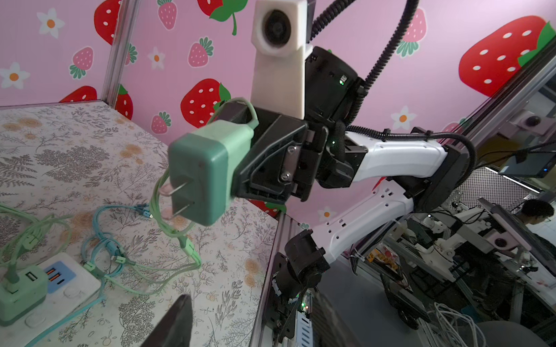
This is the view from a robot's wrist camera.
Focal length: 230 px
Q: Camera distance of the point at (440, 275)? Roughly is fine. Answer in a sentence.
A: Relative to the camera, the point at (440, 275) sits at a depth of 1.19 m.
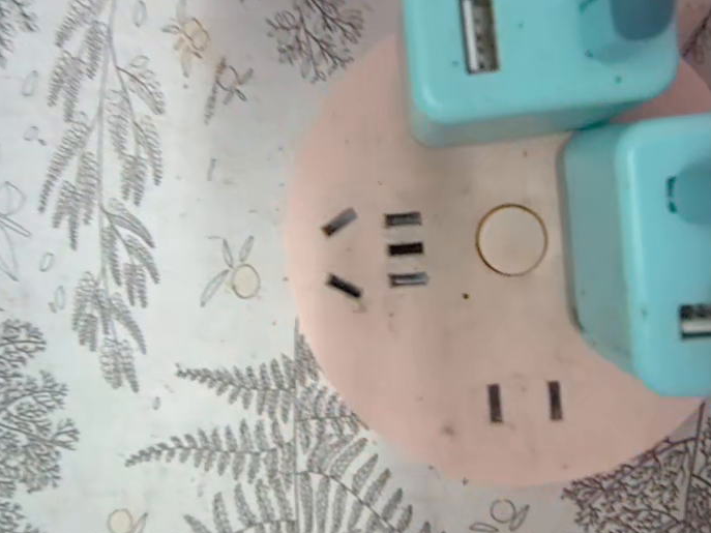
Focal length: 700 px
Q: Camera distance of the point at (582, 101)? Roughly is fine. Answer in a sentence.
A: Relative to the camera, the point at (582, 101) sits at a depth of 0.11 m.
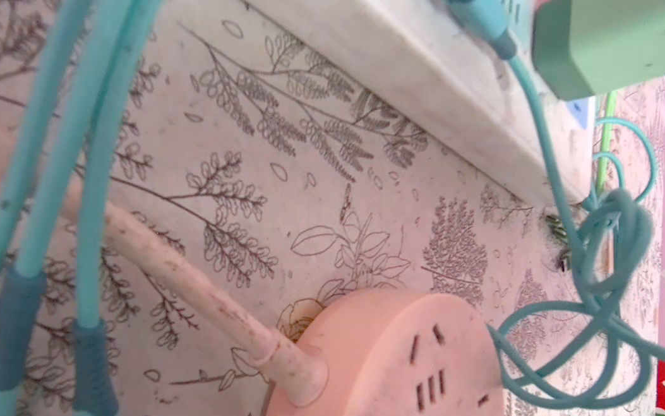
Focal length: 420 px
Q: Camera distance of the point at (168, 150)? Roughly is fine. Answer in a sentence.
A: Relative to the camera, the point at (168, 150) sits at a depth of 0.10 m.
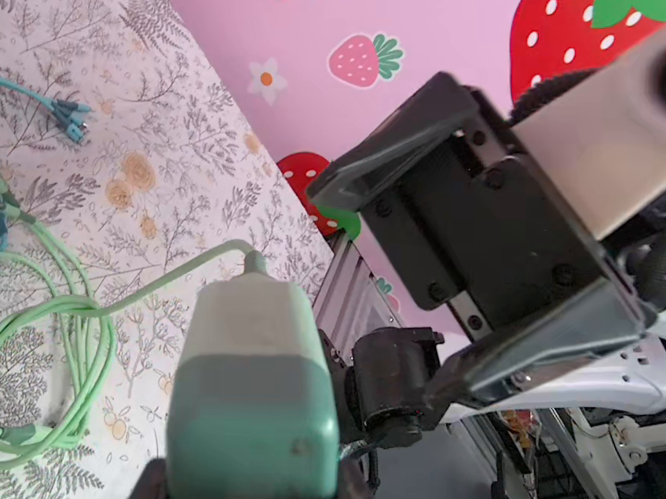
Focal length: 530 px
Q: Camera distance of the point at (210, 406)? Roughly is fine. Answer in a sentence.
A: Relative to the camera, the point at (210, 406) sits at a depth of 0.08 m.
